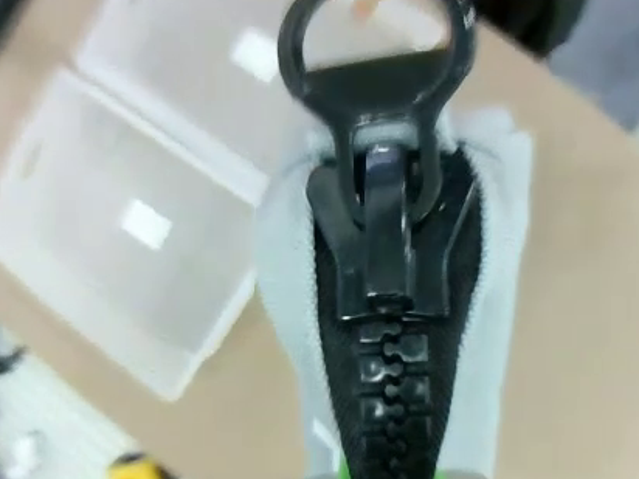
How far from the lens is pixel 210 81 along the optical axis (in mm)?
558

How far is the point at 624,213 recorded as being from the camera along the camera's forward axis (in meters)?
0.501

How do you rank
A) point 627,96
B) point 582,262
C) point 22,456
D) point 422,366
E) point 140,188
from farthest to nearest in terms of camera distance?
point 627,96 → point 22,456 → point 140,188 → point 582,262 → point 422,366

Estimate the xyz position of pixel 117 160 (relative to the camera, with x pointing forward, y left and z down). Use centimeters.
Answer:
(58.6, 22.1, -8.8)

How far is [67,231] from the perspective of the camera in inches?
23.91

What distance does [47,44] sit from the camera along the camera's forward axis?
23.29 inches

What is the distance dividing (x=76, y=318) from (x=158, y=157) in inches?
7.34

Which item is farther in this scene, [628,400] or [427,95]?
[628,400]

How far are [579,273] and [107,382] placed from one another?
1.758 ft

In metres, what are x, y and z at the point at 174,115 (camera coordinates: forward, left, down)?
(0.549, 0.147, -0.125)

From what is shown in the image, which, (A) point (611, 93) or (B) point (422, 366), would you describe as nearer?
(B) point (422, 366)

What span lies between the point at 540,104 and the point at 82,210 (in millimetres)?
496

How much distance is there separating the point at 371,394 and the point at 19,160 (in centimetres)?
55.4

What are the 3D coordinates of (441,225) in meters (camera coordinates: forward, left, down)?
(0.104, -0.023, -0.003)

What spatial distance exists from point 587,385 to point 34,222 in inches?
25.33

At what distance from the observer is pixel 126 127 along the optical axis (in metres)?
0.579

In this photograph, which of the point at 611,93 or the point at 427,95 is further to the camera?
the point at 611,93

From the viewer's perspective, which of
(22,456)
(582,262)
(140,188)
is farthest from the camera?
(22,456)

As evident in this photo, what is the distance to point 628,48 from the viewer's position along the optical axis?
4.158 feet

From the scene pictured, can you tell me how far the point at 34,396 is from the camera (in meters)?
0.805

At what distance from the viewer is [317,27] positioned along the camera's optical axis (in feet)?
1.740

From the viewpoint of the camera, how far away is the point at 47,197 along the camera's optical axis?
0.607m

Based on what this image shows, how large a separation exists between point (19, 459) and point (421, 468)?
921mm
